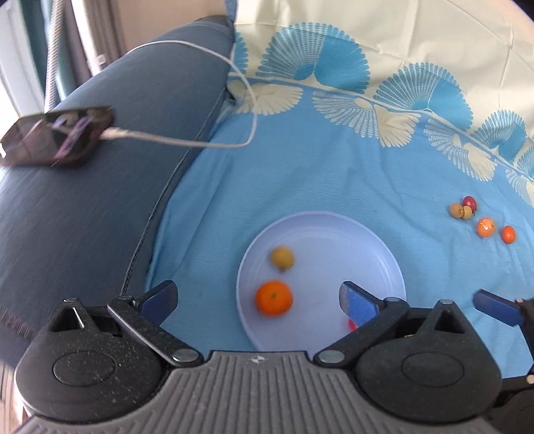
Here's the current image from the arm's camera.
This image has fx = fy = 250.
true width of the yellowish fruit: 3 centimeters
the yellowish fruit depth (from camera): 27 centimeters
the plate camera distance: 28 centimeters
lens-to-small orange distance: 23 centimeters
